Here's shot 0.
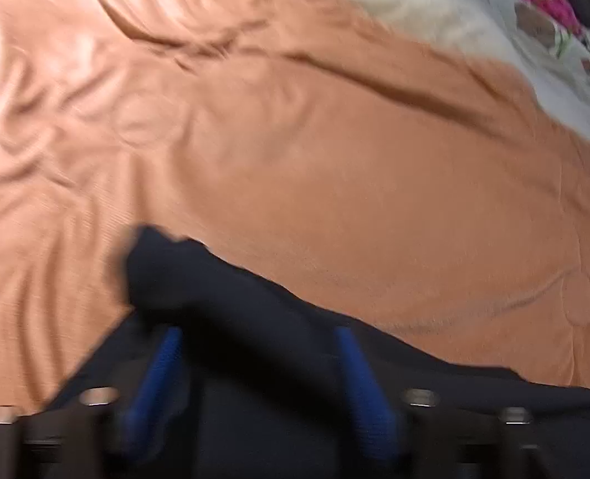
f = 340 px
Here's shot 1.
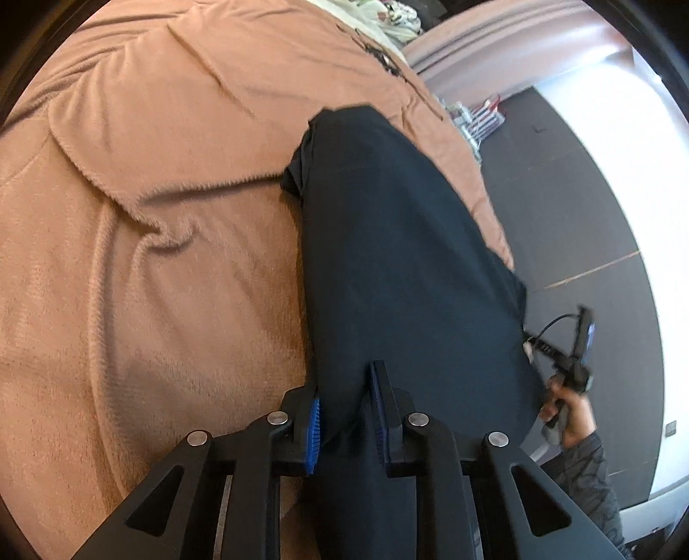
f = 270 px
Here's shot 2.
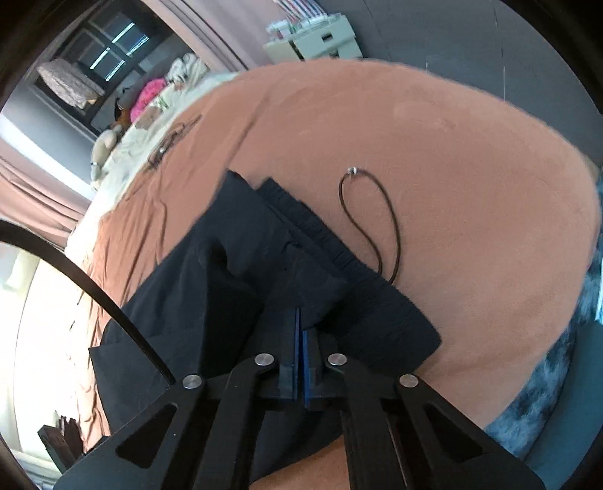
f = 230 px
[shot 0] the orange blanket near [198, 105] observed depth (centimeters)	23.9
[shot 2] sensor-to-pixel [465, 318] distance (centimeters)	14.5
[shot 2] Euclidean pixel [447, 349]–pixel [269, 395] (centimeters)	14.6
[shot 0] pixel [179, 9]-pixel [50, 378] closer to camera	pixel [50, 378]
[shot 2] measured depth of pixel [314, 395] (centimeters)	6.5
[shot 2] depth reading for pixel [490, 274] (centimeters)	14.7
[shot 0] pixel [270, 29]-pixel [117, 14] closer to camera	pixel [117, 14]
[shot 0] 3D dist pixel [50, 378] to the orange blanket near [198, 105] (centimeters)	21.1
